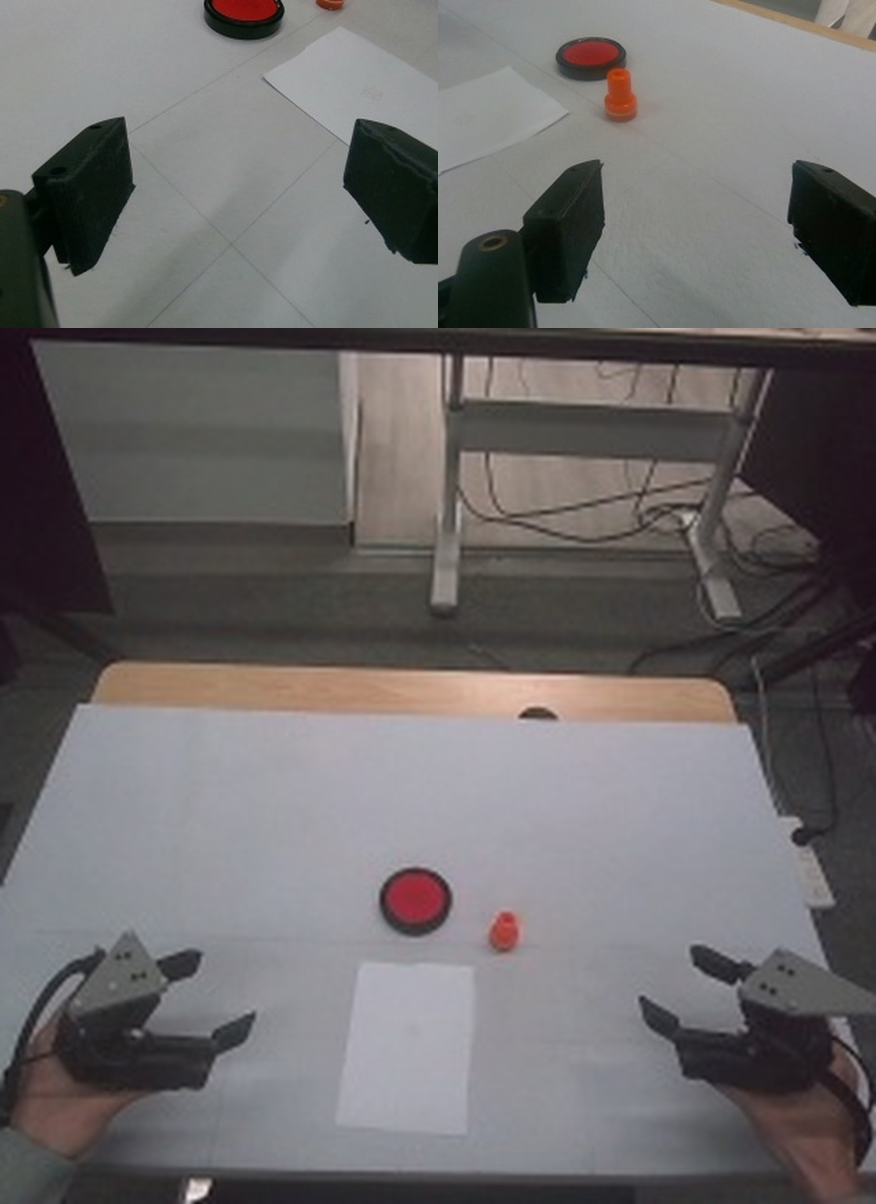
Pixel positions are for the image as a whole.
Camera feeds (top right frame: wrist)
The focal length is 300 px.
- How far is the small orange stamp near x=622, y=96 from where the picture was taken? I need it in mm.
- I'd estimate 229 millimeters.
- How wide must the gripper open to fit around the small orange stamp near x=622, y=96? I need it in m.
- Roughly 0.023 meters.
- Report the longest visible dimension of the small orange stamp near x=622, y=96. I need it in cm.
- around 4.2 centimeters
